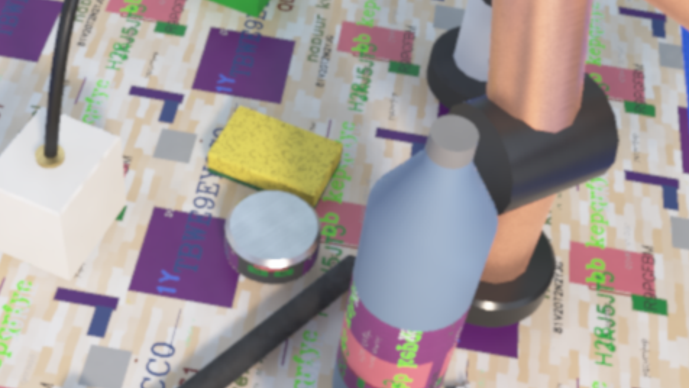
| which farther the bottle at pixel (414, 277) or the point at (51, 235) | point at (51, 235) |
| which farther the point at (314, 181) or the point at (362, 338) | point at (314, 181) |
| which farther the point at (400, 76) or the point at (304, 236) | point at (400, 76) |
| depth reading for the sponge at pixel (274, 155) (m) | 1.01 |
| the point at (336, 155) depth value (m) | 1.02 |
